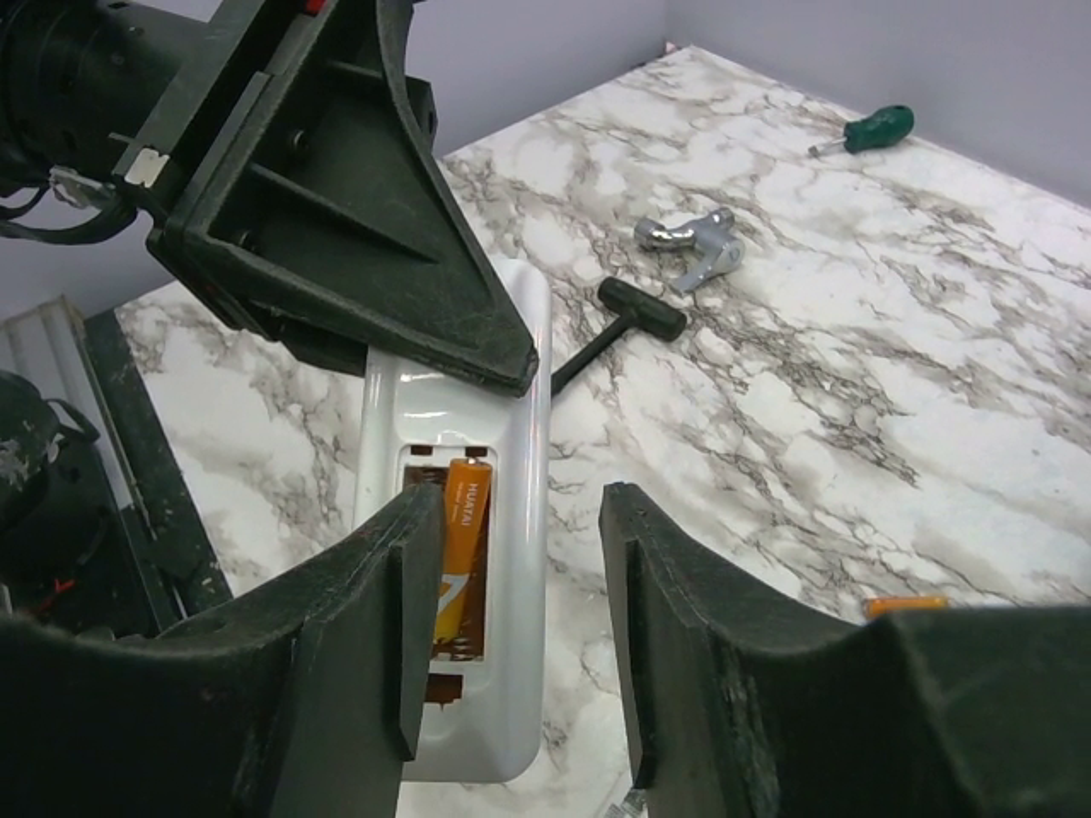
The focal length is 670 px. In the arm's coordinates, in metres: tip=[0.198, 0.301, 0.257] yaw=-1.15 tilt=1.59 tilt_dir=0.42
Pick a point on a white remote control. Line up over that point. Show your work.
White remote control: pixel (510, 512)
Going straight down, the gripper lands at: (531, 541)
Gap right in the image ~ -0.004 m
Gap up in the image ~ 0.005 m
Image right, in the arm's axes = (cos(yaw), sin(yaw)) = (cos(-1.15), sin(-1.15)) = (0.408, -0.913)
Image up, in the arm's axes = (-sin(yaw), cos(yaw)) = (0.913, 0.408)
Move = gap right * image right + gap up * image up = -0.004 * (0.408, -0.913) + 0.005 * (0.913, 0.408) = (0.003, 0.006) m
Goal = tip + move = (0.198, 0.301) + (0.003, 0.006) = (0.201, 0.307) m
Length of the move = sqrt(0.003**2 + 0.006**2) = 0.007 m
Lined up already (within 0.02 m)? 0.007 < 0.02, so yes
